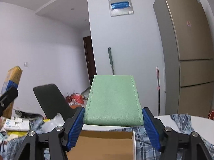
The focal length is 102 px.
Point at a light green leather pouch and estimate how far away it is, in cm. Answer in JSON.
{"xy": [113, 100], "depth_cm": 12.9}
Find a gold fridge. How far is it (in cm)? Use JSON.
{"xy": [192, 46], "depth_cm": 68.4}
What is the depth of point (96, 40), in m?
1.308
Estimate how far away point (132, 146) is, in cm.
28.9
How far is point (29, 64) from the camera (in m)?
1.387
